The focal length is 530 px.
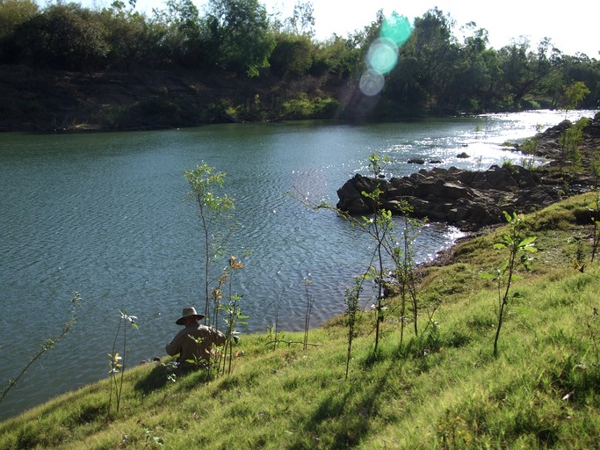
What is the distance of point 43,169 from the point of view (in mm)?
42062

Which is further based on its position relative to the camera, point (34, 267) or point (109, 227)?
point (109, 227)

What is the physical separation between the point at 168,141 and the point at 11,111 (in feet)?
85.7

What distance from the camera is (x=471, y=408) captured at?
5.43 metres

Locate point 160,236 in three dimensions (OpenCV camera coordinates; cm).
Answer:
(-646, 55, 2458)

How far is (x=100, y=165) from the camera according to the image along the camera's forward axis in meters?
44.4

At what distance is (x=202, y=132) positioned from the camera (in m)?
71.2

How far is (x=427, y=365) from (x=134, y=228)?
2074 cm

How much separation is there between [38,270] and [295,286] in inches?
386

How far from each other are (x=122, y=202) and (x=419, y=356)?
26482mm

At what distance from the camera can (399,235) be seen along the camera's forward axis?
24312 millimetres

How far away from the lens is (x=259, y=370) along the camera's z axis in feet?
32.9

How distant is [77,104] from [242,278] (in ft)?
220

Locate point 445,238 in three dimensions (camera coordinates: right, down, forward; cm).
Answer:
(680, 64, 2480)

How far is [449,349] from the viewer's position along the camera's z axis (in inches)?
325

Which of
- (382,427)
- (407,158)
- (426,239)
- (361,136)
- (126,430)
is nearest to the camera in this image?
(382,427)

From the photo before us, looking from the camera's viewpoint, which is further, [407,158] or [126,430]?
[407,158]

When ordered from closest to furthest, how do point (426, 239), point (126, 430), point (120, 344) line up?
point (126, 430)
point (120, 344)
point (426, 239)

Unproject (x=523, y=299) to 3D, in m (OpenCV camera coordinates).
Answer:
(4.33, 1.44, 10.30)

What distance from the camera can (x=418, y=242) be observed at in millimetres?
24281

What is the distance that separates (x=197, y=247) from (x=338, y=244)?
625 centimetres

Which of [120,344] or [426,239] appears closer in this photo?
[120,344]

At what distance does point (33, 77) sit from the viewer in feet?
253
